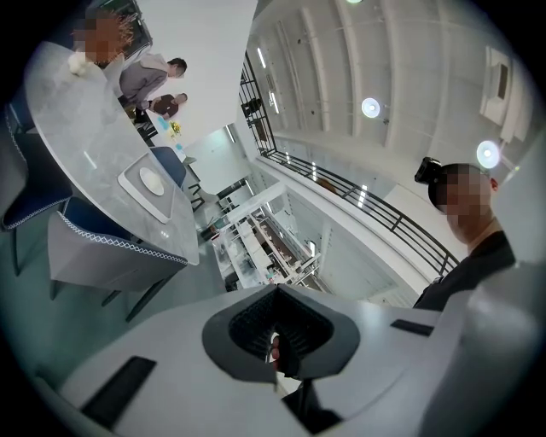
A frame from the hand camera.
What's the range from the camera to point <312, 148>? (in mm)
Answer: 5031mm.
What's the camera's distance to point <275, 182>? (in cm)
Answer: 385.0cm.
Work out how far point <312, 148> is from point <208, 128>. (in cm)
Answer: 421.2cm.
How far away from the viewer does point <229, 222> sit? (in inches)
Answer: 117.2in.
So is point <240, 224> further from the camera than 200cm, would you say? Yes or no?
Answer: Yes.
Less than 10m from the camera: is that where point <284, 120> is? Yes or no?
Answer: Yes.
